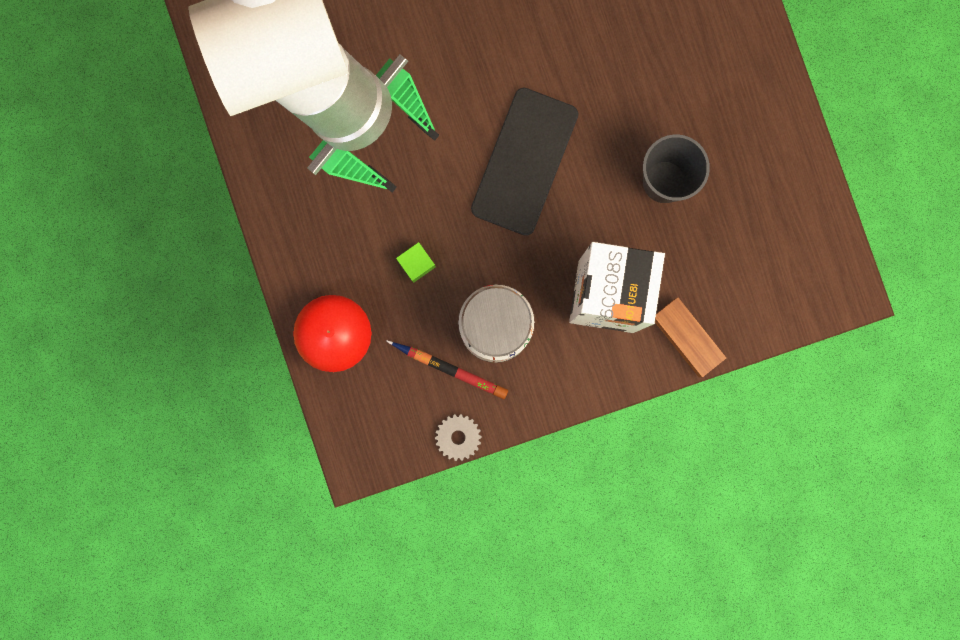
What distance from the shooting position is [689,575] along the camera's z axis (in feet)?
7.410

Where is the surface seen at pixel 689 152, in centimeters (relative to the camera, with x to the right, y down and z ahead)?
(22.3, -17.8, 158.8)

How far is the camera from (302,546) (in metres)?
2.261

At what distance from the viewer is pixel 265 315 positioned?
2.280 meters

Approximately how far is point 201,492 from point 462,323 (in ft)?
2.917

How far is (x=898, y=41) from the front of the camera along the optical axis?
230.2 centimetres

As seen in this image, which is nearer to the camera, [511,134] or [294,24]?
[294,24]

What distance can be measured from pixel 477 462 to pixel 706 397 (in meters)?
0.362

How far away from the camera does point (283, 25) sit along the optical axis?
112.6 centimetres

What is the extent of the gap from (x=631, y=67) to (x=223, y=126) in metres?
0.458

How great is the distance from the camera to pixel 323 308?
62.09 inches

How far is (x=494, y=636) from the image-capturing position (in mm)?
2254

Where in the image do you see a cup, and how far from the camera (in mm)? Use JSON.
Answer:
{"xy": [675, 169], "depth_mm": 1651}

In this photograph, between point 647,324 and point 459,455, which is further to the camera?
point 459,455

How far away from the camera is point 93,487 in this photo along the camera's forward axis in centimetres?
226.6

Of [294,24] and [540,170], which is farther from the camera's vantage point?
[540,170]

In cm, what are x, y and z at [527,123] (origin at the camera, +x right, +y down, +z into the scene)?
(5.2, -21.7, 164.9)

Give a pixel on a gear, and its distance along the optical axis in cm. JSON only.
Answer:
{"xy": [448, 442], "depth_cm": 162.9}

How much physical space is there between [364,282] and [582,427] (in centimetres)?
71.4
